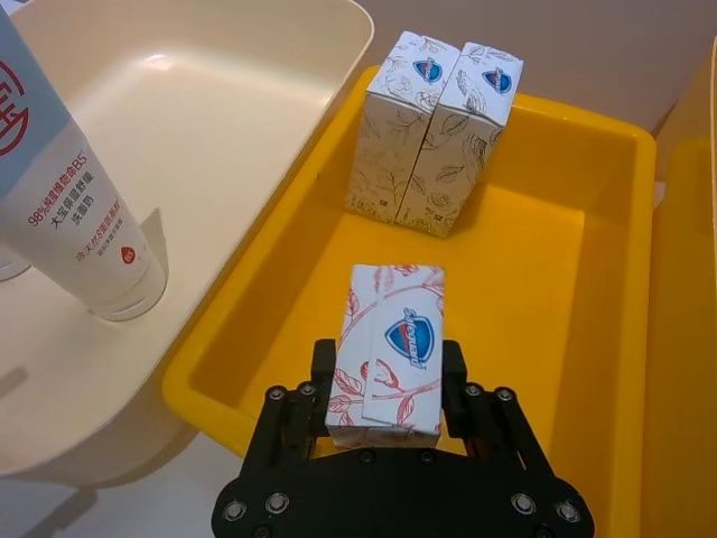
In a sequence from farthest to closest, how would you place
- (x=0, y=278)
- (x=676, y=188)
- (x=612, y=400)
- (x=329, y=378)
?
1. (x=0, y=278)
2. (x=676, y=188)
3. (x=612, y=400)
4. (x=329, y=378)

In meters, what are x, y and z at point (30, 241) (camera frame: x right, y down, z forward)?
(-0.143, -0.012, 0.189)

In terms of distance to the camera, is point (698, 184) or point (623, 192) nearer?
point (698, 184)

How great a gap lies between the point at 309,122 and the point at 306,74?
4.8cm

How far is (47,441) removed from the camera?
0.745 ft

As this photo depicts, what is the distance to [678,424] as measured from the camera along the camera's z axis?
5.63 inches

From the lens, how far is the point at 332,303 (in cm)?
27.0

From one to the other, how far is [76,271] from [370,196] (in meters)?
0.168

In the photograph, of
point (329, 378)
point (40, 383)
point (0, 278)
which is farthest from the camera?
point (0, 278)

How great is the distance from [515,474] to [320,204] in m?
0.178

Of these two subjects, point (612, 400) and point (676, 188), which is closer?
point (612, 400)

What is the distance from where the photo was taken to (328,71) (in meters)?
0.365

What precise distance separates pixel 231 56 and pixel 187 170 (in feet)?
0.424

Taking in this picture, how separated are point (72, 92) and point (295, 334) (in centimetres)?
28.9

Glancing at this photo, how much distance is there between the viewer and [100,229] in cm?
21.5

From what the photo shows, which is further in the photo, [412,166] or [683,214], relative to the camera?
[412,166]

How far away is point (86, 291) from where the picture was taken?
22.9 cm

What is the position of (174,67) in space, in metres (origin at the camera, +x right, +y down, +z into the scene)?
(-0.170, -0.184, 0.399)

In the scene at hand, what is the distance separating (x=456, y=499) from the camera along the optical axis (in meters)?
0.108

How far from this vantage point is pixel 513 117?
0.274 metres

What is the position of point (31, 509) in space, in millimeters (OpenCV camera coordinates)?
(-159, 116, 211)

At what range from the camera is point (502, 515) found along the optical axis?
0.104 m

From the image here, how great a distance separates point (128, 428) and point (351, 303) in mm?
103
